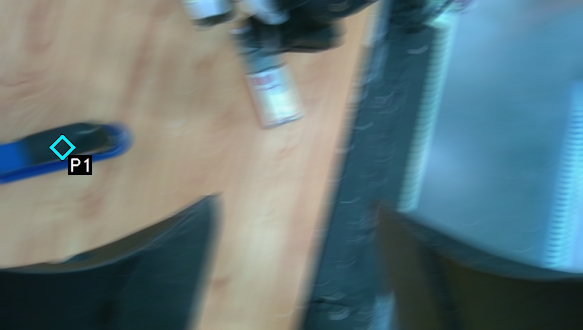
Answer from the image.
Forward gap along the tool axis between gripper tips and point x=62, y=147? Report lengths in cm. 9.5 cm ahead.
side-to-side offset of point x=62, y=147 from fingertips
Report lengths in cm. It's 20.4 cm to the left.
